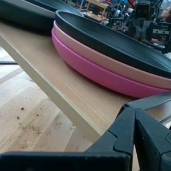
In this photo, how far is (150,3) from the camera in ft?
1.787

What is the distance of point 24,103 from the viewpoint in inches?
15.49

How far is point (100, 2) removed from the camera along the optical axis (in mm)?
2120

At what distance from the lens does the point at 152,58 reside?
0.307 m

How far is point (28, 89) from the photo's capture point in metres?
0.441

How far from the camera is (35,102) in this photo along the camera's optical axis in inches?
16.12

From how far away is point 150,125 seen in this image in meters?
0.076

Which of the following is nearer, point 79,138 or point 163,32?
point 79,138

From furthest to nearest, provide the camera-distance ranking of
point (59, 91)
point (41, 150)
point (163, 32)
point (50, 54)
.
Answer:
point (163, 32) > point (41, 150) > point (50, 54) > point (59, 91)

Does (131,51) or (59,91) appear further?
(131,51)

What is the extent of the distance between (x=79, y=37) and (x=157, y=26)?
0.430 m

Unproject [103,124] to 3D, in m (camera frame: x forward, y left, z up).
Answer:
(0.153, -0.016, -0.032)

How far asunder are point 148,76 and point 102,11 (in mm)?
2241

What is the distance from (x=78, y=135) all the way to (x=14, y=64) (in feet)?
0.925

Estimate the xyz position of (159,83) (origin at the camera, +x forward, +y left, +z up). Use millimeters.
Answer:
(189, -80, 2)

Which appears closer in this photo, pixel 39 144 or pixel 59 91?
pixel 59 91

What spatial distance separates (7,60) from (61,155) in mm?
540

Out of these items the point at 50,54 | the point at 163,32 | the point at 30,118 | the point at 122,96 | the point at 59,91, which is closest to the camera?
the point at 59,91

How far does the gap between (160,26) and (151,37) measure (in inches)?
1.71

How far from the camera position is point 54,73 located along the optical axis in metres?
0.207

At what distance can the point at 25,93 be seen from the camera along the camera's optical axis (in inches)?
16.74

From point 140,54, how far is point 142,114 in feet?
0.804

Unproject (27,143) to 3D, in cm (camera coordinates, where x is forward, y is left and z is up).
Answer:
(30.8, 8.8, -9.1)
